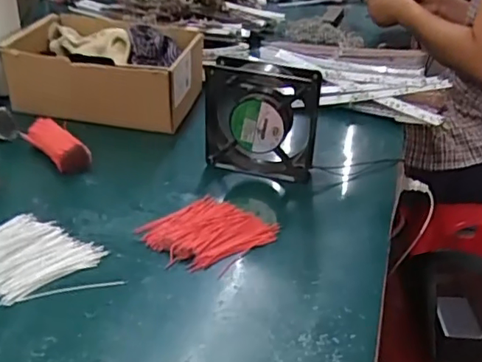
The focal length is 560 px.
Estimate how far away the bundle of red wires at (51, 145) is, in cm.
61.9
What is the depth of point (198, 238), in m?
0.524
